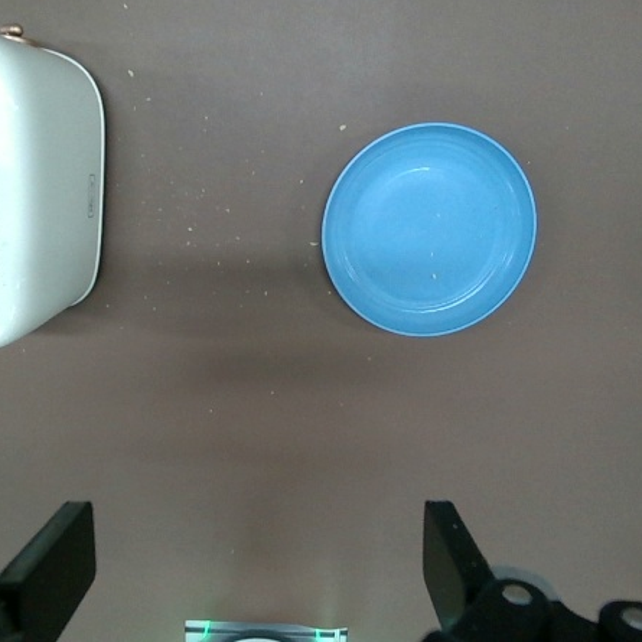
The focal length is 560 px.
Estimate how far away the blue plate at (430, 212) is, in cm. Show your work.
Actual span ≈ 19.8 cm
Edges: (352, 307), (507, 152)
Span in the image = √((507 - 352)² + (307 - 152)²) = 219 px
Depth = focal length · actual span / span in the image = 560 · 19.8 / 219 = 50.6 cm
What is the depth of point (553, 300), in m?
0.560
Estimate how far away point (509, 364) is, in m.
0.579
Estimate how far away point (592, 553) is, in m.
0.644
